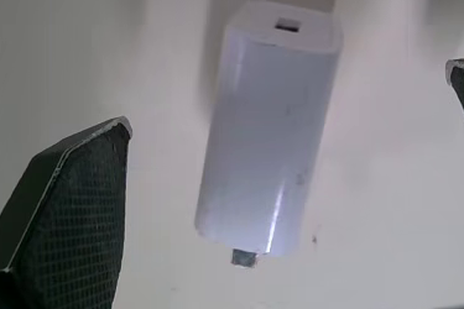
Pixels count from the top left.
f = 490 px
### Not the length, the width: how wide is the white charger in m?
0.022 metres

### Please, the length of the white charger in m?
0.052 metres

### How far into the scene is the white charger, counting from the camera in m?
0.097 metres

